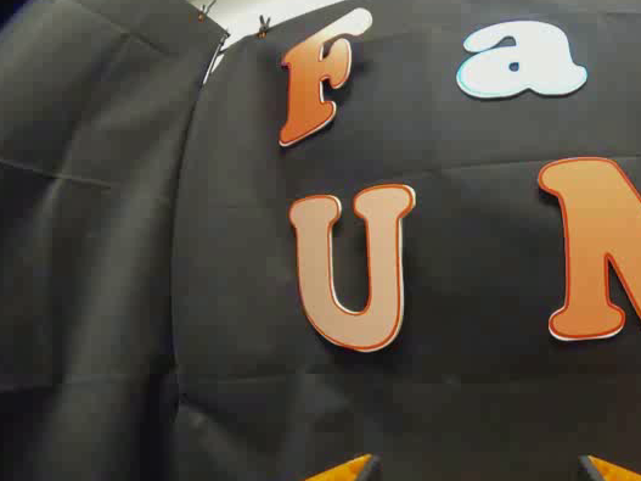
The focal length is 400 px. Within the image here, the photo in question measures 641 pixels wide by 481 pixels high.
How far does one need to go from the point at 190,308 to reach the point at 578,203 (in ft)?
2.63

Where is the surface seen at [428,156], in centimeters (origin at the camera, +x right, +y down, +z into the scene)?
(19.1, -18.1, 69.5)

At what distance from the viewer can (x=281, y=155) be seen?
0.93 m

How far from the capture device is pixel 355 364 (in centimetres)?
74.4

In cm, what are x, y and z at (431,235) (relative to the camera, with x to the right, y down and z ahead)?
(19.5, -1.1, 67.2)

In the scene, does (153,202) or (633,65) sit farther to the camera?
(153,202)

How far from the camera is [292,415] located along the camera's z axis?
801mm

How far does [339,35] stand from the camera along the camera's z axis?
899 millimetres

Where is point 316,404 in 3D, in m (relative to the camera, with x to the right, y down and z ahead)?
(-0.031, 0.392, 0.780)

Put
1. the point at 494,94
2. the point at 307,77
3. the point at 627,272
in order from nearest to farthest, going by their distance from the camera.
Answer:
the point at 627,272, the point at 494,94, the point at 307,77

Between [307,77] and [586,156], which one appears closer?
[586,156]

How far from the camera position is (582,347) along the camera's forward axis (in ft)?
1.64

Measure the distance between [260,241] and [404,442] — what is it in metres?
0.57

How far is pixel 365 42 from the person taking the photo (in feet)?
2.77

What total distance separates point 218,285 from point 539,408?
706mm

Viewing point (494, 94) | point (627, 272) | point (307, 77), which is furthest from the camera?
point (307, 77)

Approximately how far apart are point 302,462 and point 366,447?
17.7 centimetres

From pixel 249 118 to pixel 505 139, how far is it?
63.8cm

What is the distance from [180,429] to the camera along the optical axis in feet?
2.71

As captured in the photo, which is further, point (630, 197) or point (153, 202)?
point (153, 202)

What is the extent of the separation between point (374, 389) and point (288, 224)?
0.45 m

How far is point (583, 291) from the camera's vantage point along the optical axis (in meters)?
0.50

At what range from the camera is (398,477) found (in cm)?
67.3
